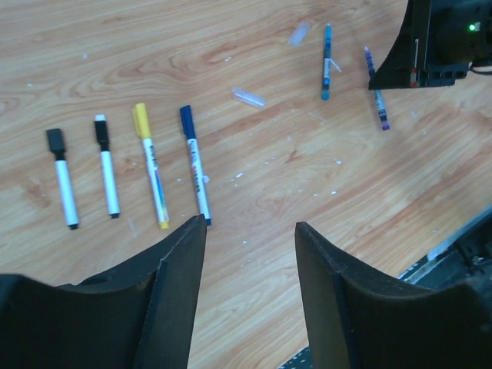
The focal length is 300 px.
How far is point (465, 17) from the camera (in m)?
0.276
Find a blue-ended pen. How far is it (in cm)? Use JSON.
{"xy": [194, 165], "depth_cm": 33.6}
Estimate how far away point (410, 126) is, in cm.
44.3
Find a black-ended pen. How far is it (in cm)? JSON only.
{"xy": [61, 181], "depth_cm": 29.7}
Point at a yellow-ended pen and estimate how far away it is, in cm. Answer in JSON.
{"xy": [150, 165], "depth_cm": 32.3}
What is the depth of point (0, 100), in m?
0.303
